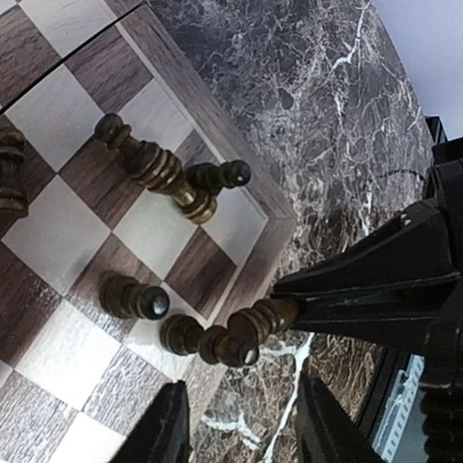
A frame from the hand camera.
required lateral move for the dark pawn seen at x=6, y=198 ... Left
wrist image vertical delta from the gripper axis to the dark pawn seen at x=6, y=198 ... 4 cm up
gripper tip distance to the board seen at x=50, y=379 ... 7 cm
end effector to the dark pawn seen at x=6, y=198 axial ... 3 cm
